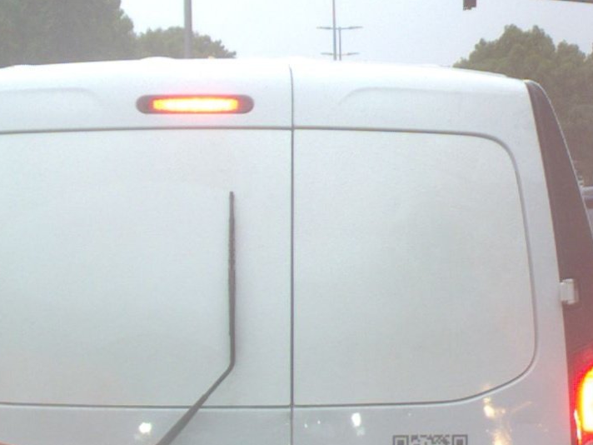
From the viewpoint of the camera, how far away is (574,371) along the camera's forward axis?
5.64 meters

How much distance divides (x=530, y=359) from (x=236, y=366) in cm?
58

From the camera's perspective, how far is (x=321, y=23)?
5643mm

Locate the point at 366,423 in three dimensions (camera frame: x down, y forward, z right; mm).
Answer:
(394, 5612, 139)

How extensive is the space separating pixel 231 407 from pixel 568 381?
0.67 meters

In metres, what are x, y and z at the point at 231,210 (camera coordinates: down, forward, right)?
(-0.02, 5.63, -0.13)

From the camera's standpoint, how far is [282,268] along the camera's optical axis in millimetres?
5627

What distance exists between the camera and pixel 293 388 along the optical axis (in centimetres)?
557

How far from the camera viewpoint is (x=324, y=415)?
18.4ft

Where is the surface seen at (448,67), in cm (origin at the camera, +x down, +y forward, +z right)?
(-31, 565, 30)

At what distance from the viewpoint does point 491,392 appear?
5.62m

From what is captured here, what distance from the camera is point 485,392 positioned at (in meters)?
5.62

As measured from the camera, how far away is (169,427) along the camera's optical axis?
5603 millimetres

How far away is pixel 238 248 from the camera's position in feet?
18.5
